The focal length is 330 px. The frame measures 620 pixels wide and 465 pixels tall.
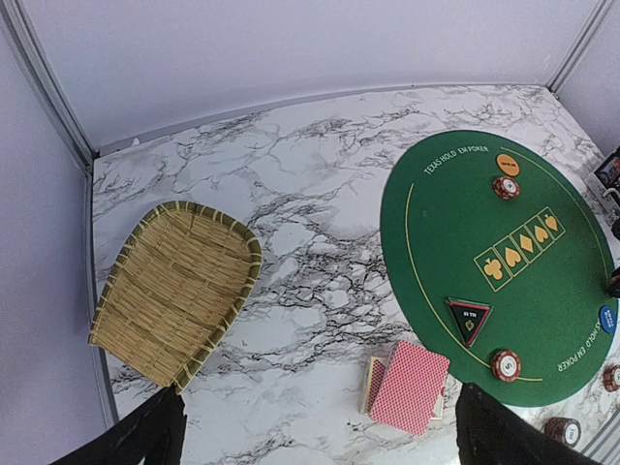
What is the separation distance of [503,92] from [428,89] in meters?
0.232

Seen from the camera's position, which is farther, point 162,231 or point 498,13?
point 498,13

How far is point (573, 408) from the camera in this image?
1.067 ft

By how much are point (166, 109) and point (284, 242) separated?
0.300m

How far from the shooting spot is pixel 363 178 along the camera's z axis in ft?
1.534

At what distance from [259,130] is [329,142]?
0.114 meters

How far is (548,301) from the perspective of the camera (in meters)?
0.398

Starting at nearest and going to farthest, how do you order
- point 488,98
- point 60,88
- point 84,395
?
point 84,395, point 60,88, point 488,98

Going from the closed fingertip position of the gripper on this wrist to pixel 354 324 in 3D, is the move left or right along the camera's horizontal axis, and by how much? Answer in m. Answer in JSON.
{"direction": "right", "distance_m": 0.043}

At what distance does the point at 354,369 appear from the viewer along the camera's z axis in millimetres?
344

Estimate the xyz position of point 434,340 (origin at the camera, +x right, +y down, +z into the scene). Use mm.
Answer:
(143, 122, 364)

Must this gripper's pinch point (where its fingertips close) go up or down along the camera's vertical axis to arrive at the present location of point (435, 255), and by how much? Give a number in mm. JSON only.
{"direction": "up", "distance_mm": 31}

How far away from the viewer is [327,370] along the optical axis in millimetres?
342

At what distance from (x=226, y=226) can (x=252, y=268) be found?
0.065m

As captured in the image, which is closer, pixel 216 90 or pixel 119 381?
pixel 119 381

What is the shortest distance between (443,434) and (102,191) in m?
0.568

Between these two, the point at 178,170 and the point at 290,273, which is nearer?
the point at 290,273

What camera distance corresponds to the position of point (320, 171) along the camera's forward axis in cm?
46.6

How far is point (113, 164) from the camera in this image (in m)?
0.444

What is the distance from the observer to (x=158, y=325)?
33.1 centimetres

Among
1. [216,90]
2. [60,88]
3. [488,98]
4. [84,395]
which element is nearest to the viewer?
[84,395]

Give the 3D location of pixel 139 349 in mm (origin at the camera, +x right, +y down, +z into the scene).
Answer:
(-193, 121, 309)

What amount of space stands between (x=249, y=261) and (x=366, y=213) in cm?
17.4

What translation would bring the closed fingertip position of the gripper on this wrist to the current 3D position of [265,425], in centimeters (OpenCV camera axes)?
(-5.4, 14.6, 21.4)

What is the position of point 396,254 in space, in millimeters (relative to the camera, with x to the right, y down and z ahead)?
(104, 20, 414)

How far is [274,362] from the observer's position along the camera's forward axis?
341 mm

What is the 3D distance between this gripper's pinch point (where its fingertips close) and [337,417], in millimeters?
265
